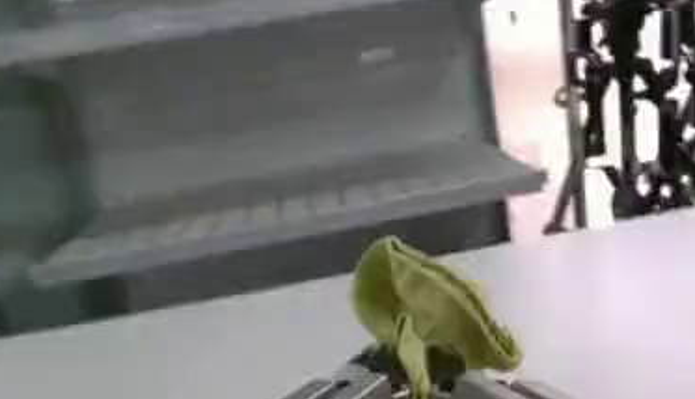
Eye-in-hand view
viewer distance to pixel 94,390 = 0.46 m
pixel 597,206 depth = 1.41 m
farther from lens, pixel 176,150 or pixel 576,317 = Pixel 176,150
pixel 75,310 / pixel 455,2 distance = 1.03 m
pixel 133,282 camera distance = 1.41 m
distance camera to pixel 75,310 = 1.24 m
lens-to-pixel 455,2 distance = 1.37 m
